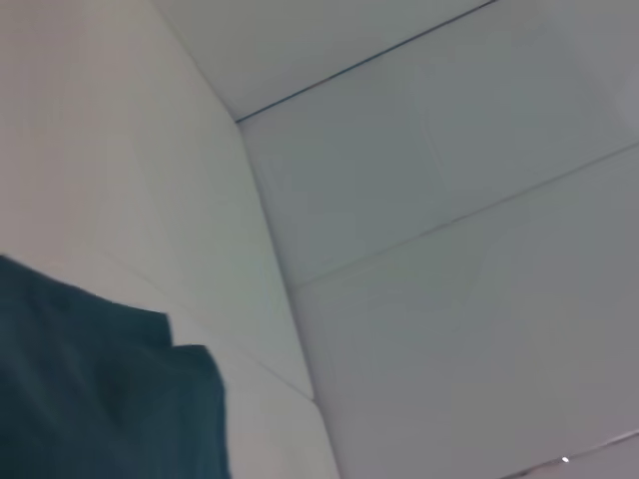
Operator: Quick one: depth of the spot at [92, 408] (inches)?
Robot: From where the picture was taken, the spot at [92, 408] is about 14.7in away.
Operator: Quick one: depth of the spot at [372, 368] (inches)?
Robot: From where the picture was taken, the spot at [372, 368] is about 36.4in away.
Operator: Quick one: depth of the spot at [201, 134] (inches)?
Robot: From where the picture was taken, the spot at [201, 134] is about 35.8in away.
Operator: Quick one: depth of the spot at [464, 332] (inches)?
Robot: From where the picture was taken, the spot at [464, 332] is about 35.5in away.
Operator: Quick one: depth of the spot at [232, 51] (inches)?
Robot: From where the picture was taken, the spot at [232, 51] is about 41.9in away.
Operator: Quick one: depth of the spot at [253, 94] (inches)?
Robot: From where the picture was taken, the spot at [253, 94] is about 45.8in away.
